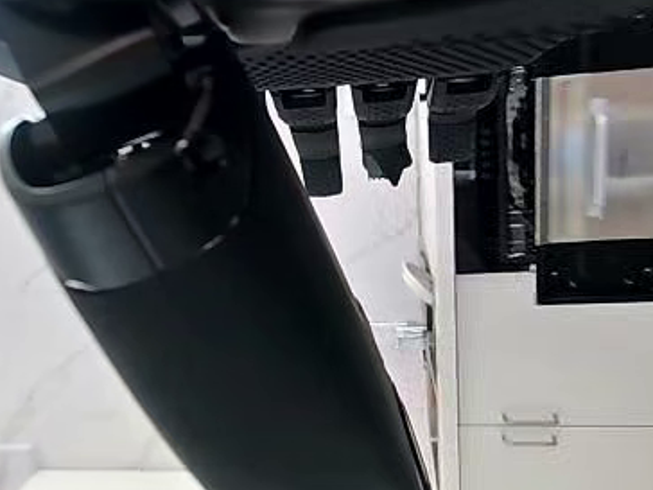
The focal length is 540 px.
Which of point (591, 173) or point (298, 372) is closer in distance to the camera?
point (298, 372)

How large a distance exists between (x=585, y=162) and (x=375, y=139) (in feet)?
2.807

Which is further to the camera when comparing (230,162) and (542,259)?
(542,259)

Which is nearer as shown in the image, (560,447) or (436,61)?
(436,61)

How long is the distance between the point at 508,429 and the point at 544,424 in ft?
0.278

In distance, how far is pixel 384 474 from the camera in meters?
0.086

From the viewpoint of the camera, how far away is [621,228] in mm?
923

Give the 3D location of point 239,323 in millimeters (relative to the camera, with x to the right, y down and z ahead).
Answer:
(-11, 10, 67)

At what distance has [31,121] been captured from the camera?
0.199 feet

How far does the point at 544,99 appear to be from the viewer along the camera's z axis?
0.895 metres

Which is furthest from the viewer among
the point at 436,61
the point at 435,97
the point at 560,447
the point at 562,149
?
the point at 560,447

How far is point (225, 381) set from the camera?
7.0 cm

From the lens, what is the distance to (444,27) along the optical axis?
0.198 feet

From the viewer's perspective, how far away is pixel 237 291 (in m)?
0.066

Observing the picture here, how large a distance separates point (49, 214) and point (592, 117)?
0.974m

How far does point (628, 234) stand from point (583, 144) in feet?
0.560

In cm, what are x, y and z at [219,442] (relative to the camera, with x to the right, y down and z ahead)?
(-1.5, 2.7, 7.5)

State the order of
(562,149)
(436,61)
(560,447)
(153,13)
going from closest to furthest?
(153,13)
(436,61)
(562,149)
(560,447)

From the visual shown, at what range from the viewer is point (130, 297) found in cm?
6.3

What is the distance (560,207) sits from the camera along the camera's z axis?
931 mm

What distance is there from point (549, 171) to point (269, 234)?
3.090 ft

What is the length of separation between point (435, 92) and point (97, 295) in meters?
0.100

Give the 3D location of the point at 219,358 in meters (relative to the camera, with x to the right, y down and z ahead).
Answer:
(-0.013, 0.014, 0.068)
